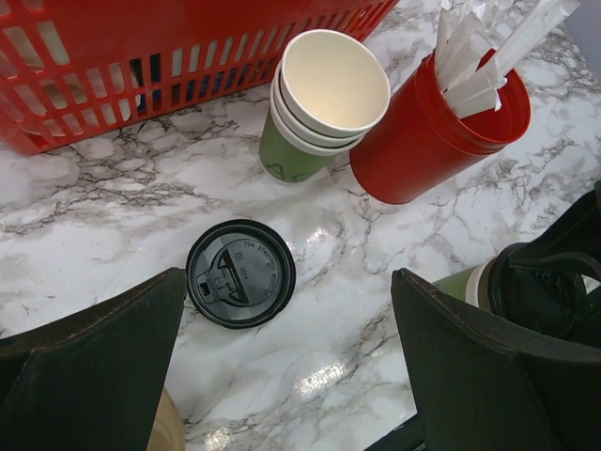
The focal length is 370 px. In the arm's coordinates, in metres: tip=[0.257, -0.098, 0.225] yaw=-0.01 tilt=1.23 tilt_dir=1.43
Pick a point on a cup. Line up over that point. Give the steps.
Cup: pixel (334, 86)
Where the gripper would land: (228, 316)
Error right in the image ≈ 0.059 m
Error up in the image ≈ 0.169 m
Image right, in the arm's axes = (cos(yaw), sin(yaw)) = (cos(-0.01), sin(-0.01)) = (1.000, -0.010)
Image up, in the arm's axes = (-sin(yaw), cos(yaw)) = (0.010, 1.000)
Move = error right × image right + error up × image up = 0.059 × (1.000, -0.010) + 0.169 × (0.010, 1.000) = (0.061, 0.168) m
New position = tip + move = (0.257, -0.098) + (0.061, 0.168) = (0.318, 0.070) m
Distance to move = √(0.061² + 0.168²) = 0.179 m
Lined up already (within 0.02 m)? 0.179 ≥ 0.02, so no
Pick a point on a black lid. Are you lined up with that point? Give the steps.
Black lid: pixel (240, 270)
Where the gripper would land: (228, 316)
Error right in the image ≈ 0.009 m
Error up in the image ≈ 0.040 m
Image right, in the arm's axes = (cos(yaw), sin(yaw)) = (cos(-0.01), sin(-0.01)) = (1.000, -0.010)
Image up, in the arm's axes = (-sin(yaw), cos(yaw)) = (0.010, 1.000)
Move = error right × image right + error up × image up = 0.009 × (1.000, -0.010) + 0.040 × (0.010, 1.000) = (0.009, 0.040) m
New position = tip + move = (0.257, -0.098) + (0.009, 0.040) = (0.266, -0.058) m
Distance to move = √(0.009² + 0.040²) = 0.041 m
Lined up (within 0.02 m)? 0.041 ≥ 0.02, so no
